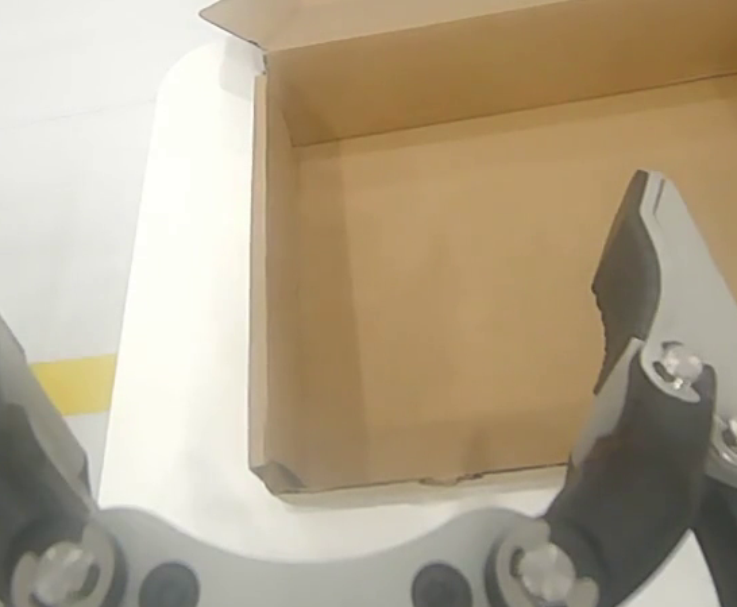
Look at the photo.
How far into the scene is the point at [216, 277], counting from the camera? Somewhere near 37.1 cm.
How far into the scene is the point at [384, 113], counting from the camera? Somewhere near 39.2 cm.
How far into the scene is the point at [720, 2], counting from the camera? Somewhere near 35.0 cm.
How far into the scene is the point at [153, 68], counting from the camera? Somewhere near 154.9 cm.
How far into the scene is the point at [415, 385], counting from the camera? Somewhere near 33.3 cm.
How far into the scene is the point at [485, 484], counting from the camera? Somewhere near 30.9 cm.
